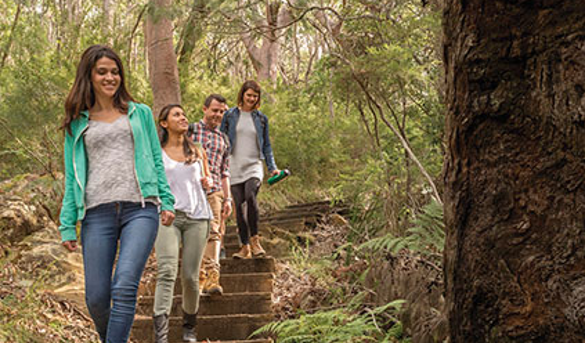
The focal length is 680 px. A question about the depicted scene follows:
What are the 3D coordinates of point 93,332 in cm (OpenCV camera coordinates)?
(-206, 167, 705)

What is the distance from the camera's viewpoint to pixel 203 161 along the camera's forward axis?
6.74m

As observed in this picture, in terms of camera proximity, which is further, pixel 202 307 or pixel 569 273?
pixel 202 307

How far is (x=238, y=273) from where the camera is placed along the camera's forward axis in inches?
331

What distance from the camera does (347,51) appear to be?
7995 mm

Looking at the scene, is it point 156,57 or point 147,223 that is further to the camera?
point 156,57

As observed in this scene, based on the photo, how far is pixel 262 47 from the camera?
23.9 m

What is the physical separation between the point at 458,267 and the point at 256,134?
550cm

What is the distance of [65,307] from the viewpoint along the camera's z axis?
7399mm

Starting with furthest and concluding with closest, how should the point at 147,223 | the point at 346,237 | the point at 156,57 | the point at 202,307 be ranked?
the point at 156,57 → the point at 346,237 → the point at 202,307 → the point at 147,223

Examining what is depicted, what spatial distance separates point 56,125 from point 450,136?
839 cm

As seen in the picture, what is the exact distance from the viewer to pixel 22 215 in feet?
27.9

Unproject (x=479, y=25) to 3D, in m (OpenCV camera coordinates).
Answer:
(0.74, -0.58, 2.68)

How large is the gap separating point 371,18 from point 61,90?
199 inches

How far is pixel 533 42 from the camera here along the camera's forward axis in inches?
103

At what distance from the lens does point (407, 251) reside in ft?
20.3

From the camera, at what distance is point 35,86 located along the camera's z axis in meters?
10.3

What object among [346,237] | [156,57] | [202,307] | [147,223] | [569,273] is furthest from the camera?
[156,57]

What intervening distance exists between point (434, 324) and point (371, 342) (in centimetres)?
79

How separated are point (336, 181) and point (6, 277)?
23.9ft

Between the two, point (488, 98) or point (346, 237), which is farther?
point (346, 237)

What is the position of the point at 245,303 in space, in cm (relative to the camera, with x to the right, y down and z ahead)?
(-52, 148, 757)

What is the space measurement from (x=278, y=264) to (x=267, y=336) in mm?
2369
